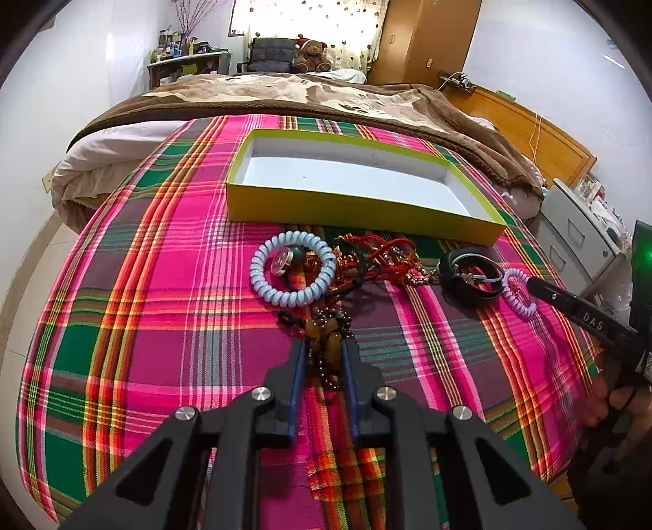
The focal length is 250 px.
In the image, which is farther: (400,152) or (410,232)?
(400,152)

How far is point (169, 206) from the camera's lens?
0.190 m

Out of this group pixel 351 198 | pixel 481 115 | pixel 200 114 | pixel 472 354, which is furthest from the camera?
pixel 481 115

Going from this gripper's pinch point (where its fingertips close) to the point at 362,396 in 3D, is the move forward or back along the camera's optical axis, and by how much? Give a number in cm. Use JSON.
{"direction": "back", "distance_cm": 5.3}

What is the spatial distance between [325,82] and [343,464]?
1.949 meters

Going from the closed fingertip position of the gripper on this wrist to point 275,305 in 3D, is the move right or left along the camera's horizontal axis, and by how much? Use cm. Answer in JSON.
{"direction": "left", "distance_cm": 2.8}

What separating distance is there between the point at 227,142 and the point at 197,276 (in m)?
0.244

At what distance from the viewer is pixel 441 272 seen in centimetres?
18.6

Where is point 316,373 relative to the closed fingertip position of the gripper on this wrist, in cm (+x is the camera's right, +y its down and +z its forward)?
(-0.3, 1.4, -0.6)

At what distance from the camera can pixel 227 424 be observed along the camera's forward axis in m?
0.062

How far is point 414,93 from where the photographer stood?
1.355 metres

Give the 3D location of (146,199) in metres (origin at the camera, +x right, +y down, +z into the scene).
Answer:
(-0.171, -0.080, 0.192)

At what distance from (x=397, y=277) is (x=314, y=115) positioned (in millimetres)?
537

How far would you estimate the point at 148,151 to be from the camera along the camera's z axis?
1.387ft

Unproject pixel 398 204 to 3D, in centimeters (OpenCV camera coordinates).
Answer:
(6.0, -6.0, 18.6)

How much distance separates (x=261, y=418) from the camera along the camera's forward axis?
2.73 inches

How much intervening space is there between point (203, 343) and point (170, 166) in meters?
0.234

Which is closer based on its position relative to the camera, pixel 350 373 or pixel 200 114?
pixel 350 373

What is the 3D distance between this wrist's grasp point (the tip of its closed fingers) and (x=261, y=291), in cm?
4.9

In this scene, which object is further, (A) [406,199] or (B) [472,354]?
(A) [406,199]

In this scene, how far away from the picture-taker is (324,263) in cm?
15.5

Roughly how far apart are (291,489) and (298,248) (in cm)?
14.3

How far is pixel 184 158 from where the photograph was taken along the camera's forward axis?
25.2 cm

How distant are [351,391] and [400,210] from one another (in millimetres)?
156

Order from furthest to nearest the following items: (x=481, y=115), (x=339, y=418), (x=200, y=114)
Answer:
(x=481, y=115), (x=200, y=114), (x=339, y=418)

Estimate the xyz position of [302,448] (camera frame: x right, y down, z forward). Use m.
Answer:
(-0.009, 0.079, 0.099)

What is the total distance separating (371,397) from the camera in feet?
0.254
